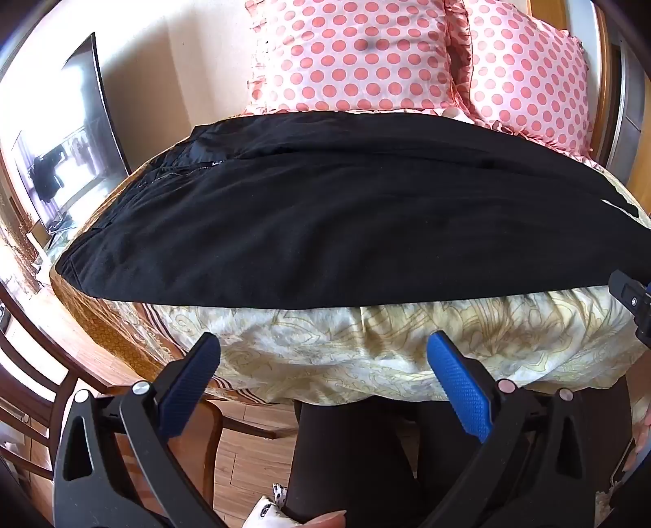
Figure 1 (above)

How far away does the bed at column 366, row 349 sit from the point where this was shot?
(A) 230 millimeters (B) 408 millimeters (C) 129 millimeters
C

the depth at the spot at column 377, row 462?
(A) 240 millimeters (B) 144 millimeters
A

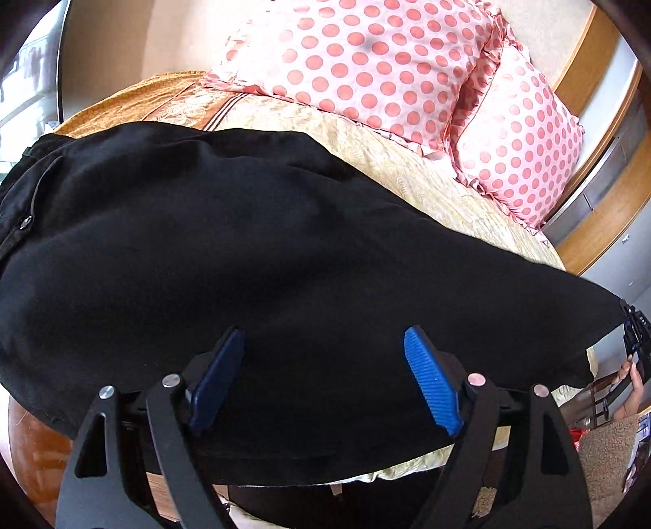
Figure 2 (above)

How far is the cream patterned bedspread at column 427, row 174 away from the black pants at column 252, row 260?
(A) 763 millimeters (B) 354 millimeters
B

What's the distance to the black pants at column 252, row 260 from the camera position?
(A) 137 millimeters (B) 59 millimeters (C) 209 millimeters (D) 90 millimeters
A

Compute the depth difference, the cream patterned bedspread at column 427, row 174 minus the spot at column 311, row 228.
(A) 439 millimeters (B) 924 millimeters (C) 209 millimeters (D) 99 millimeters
C

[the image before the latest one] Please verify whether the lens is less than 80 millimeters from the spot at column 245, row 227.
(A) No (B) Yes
A

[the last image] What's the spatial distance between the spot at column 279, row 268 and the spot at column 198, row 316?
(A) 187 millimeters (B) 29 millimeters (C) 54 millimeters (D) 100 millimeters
C

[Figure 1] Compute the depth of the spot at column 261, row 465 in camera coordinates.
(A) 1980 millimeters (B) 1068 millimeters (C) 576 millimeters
C

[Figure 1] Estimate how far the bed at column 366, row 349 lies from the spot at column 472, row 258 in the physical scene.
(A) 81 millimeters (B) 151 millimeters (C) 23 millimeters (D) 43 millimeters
A

